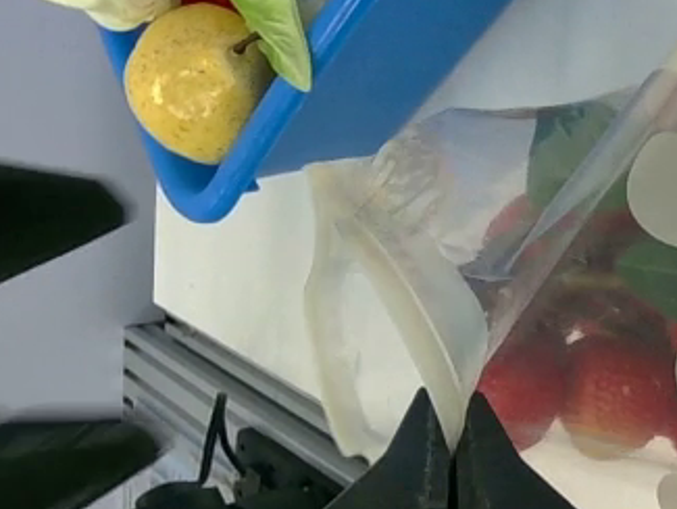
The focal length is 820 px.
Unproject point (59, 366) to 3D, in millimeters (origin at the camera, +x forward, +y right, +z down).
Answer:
(780, -250, 102)

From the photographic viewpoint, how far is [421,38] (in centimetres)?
39.3

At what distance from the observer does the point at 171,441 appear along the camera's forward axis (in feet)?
2.471

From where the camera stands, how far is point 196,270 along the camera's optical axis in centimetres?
70.3

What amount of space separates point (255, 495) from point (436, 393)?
1.534ft

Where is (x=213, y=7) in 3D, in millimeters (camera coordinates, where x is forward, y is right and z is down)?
(410, -58, -118)

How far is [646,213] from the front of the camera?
0.179 m

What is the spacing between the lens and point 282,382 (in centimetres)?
61.7

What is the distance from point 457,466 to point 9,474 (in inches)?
3.50

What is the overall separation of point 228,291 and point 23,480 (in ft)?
1.684

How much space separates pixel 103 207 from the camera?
215 millimetres

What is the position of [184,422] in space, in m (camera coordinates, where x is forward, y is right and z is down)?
(0.734, -0.133, 0.148)

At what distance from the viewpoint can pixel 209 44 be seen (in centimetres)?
38.7

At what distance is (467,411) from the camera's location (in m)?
0.125

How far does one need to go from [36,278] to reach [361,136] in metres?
0.405

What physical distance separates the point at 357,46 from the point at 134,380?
53.4 centimetres

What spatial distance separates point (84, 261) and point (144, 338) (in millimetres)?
87

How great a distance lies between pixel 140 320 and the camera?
81.2cm
